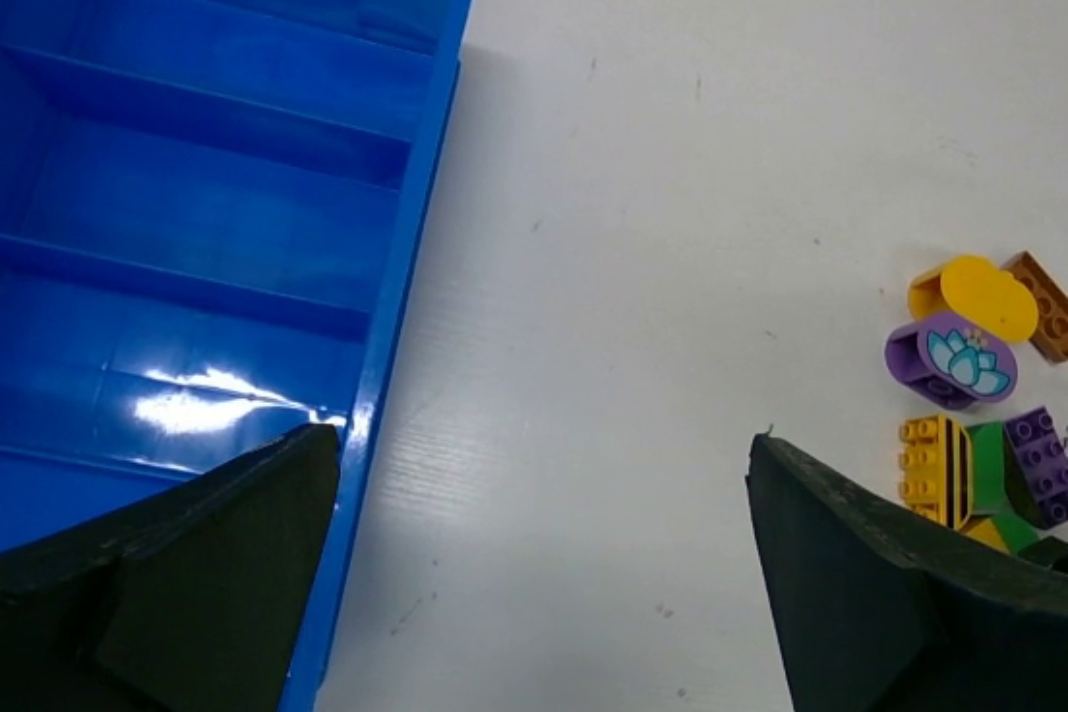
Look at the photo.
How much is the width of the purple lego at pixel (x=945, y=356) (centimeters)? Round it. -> 7 centimeters.
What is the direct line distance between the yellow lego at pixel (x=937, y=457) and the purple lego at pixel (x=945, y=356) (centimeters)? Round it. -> 5 centimeters.
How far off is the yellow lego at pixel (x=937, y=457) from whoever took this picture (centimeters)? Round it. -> 40 centimeters.
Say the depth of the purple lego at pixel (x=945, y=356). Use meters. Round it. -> 0.41 meters.
